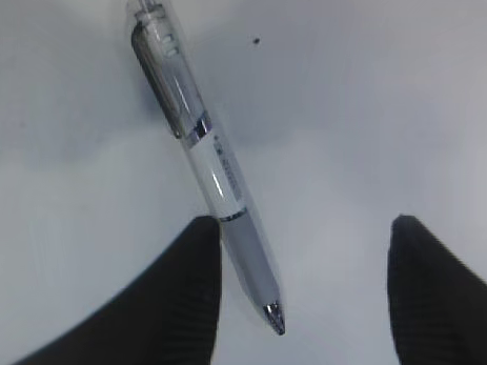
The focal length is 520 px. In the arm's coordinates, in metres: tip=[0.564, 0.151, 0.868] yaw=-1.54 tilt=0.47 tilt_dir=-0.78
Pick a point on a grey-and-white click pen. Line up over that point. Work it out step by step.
Grey-and-white click pen: pixel (206, 161)
Spot straight below the gripper: (230, 189)
Error right in the picture ~ -0.009 m
Error up in the picture ~ 0.011 m
Picture right, in the arm's axes = (cos(yaw), sin(yaw)) = (cos(-1.54), sin(-1.54)) = (0.031, -1.000)
Picture up, in the arm's axes = (-sin(yaw), cos(yaw)) = (1.000, 0.031)
Move = error right * picture right + error up * picture up = -0.009 * (0.031, -1.000) + 0.011 * (1.000, 0.031) = (0.011, 0.009) m
Target = tip + move = (0.564, 0.151) + (0.011, 0.009) = (0.575, 0.160) m
Distance to move = sqrt(0.011**2 + 0.009**2) = 0.014 m
Lined up already (within 0.02 m)? 0.014 < 0.02, so yes
